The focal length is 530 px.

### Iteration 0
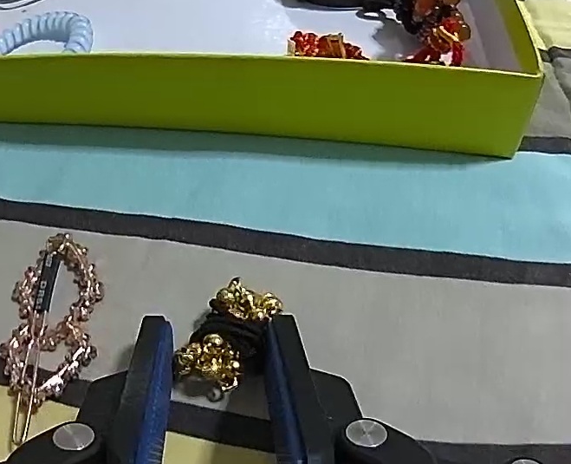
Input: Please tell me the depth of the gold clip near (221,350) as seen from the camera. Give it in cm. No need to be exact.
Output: It's about 12 centimetres away.
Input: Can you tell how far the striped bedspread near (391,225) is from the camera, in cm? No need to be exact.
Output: Approximately 15 centimetres.
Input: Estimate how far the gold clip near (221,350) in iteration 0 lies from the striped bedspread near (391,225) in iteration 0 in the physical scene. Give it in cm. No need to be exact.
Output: Somewhere around 6 centimetres.

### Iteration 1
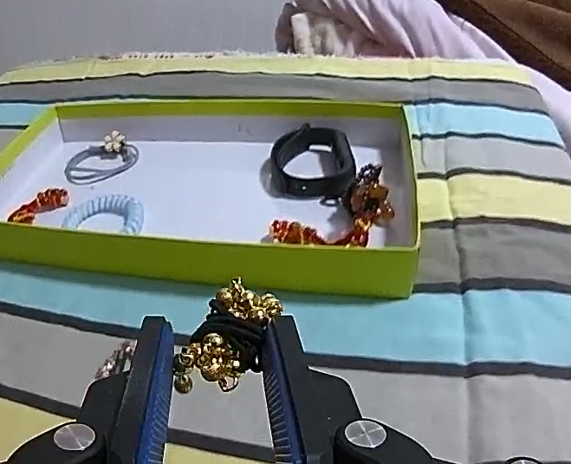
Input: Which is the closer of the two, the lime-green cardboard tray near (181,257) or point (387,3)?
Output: The lime-green cardboard tray near (181,257) is the nearer one.
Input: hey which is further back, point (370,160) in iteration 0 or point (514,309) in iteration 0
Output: Looks like point (370,160) in iteration 0.
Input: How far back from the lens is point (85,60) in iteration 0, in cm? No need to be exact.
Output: Roughly 15 centimetres from the viewpoint.
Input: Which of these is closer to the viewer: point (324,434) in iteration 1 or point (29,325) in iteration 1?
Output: Point (324,434) in iteration 1 is in front.
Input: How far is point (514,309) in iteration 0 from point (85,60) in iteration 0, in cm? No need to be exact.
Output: Approximately 14 centimetres.
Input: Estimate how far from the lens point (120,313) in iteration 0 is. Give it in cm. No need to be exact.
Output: That's 13 centimetres.
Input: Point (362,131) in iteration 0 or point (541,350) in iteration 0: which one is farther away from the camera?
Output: The more distant is point (362,131) in iteration 0.
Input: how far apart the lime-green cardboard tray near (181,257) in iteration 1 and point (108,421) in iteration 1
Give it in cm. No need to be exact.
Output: roughly 19 centimetres
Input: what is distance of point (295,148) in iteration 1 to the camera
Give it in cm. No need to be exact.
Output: Maybe 37 centimetres.
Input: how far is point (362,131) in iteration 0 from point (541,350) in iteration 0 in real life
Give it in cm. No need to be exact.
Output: Just about 8 centimetres.
